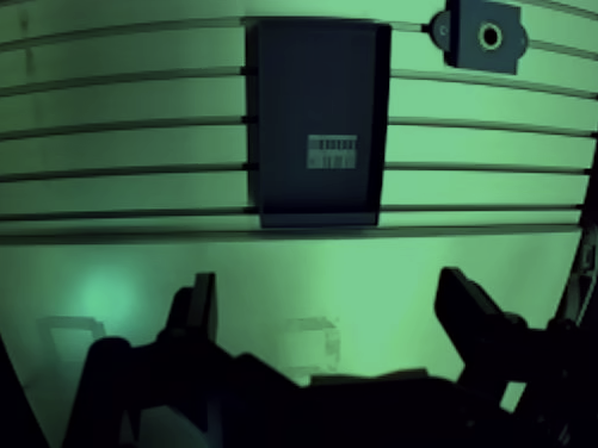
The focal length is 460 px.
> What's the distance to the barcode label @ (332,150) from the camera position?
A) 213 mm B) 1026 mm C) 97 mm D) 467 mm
D)
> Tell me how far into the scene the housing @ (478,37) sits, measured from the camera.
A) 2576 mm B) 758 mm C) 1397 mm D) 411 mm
D)
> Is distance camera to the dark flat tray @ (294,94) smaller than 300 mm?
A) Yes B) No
B)
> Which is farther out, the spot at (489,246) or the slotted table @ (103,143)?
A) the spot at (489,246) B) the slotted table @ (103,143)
A)
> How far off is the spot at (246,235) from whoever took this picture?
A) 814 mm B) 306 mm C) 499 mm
C)
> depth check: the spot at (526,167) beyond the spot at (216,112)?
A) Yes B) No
A)
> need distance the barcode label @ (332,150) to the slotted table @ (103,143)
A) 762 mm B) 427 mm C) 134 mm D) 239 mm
D)
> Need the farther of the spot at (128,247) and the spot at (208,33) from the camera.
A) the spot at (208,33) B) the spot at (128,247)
B)
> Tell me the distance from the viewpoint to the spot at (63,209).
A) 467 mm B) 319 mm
A)
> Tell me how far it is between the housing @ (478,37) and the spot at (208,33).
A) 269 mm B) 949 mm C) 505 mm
A)
